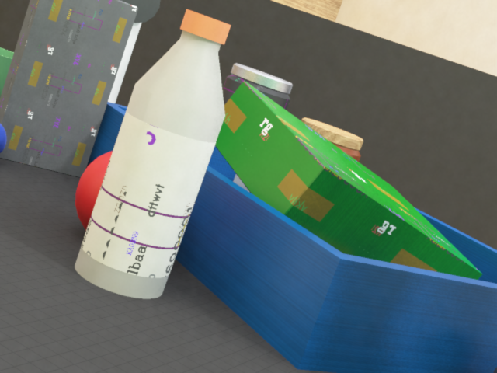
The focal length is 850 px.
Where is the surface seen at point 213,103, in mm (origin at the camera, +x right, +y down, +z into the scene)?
(-22, -52, 533)

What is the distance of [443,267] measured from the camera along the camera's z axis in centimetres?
71.9

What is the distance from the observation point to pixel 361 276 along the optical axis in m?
0.525

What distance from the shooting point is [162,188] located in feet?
1.740

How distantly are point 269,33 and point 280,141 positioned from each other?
0.843 metres

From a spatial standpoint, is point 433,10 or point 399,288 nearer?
point 399,288

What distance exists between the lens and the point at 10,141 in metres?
0.779

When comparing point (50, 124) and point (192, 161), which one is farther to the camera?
point (50, 124)

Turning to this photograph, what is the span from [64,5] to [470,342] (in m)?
0.454

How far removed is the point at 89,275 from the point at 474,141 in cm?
90.4

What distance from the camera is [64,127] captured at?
795 millimetres

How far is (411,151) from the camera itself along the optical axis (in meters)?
1.359

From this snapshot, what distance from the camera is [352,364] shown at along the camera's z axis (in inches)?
21.56

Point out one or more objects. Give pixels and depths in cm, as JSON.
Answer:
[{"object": "bottle", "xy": [157, 165], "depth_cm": 52.7}]

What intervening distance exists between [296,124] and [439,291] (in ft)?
0.700

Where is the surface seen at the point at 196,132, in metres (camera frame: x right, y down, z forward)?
(-0.032, -0.034, 0.529)

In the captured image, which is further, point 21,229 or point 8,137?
point 8,137

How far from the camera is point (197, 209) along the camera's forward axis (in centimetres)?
65.1
